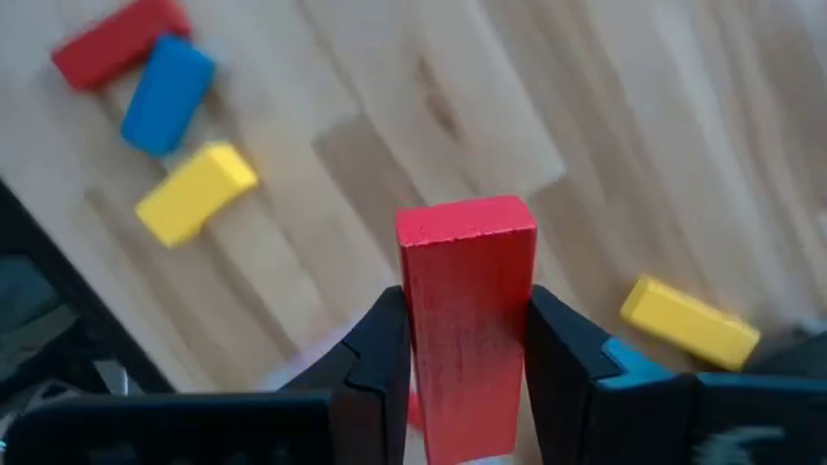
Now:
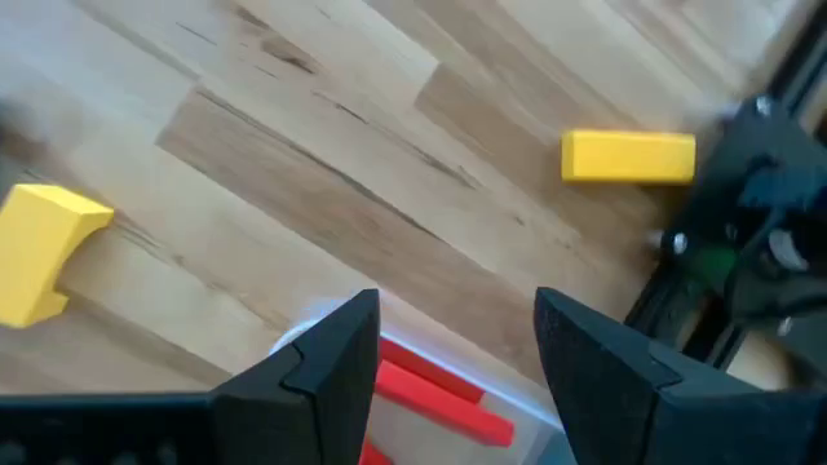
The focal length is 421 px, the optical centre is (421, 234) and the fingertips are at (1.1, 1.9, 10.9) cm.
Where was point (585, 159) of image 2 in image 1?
[648, 308]
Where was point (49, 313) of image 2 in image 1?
[188, 240]
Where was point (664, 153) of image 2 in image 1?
[724, 336]
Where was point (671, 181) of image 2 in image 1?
[719, 362]
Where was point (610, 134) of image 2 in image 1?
[681, 300]
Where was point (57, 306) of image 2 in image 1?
[194, 235]
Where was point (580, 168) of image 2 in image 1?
[640, 314]
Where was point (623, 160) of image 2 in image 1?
[682, 326]
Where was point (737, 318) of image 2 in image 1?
out of view
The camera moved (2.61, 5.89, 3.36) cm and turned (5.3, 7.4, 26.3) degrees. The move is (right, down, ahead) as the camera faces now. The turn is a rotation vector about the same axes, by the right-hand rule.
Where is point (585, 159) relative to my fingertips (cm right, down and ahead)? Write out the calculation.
Same point in image 1: (648, 308)
Lens distortion: small
Without the rotation = (648, 308) rotated by (-5.3, -7.4, -26.3) degrees = (602, 250)
Parallax in y = 250 - 159 = 91 px
Pixels from centre = 250 - 234 = 16 px
Depth = (focal length * move down - pixels from centre * move ahead) / parallax = (421 * 5.89 - 16 * 3.36) / 91 = (2479.69 - 53.76) / 91 = 2425.93 / 91 = 26.7 cm
Right of the camera = (x - centre x) * depth / focal length = (585 - 421) * 26.7 / 421 = 10.4 cm
Down from the camera = (y - centre y) * depth / focal length = (159 - 234) * 26.7 / 421 = -4.8 cm
From the fingertips = (right, down, depth) - fingertips = (10.4, -4.8, 26.7) - (1.1, 1.9, 10.9) = (9.3, -6.7, 15.8) cm
Between the fingers? no
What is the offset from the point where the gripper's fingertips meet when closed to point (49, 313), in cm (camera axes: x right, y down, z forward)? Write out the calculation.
Same point in image 1: (188, 240)
Lens distortion: small
Without the rotation = (188, 240) rotated by (-5.3, -7.4, -26.3) degrees = (148, 407)
Parallax in x = 148 - 49 = 99 px
Pixels from centre = 148 - 421 = -273 px
Depth = (focal length * move right - pixels from centre * move ahead) / parallax = (421 * 2.61 - (-273) * 3.36) / 99 = (1098.81 - (-917.28)) / 99 = 2016.09 / 99 = 20.4 cm
Right of the camera ~ -18.3 cm
Down from the camera ~ 3.9 cm
From the fingertips = (right, down, depth) - fingertips = (-18.3, 3.9, 20.4) - (1.1, 1.9, 10.9) = (-19.4, 2.0, 9.5) cm
Between the fingers? no
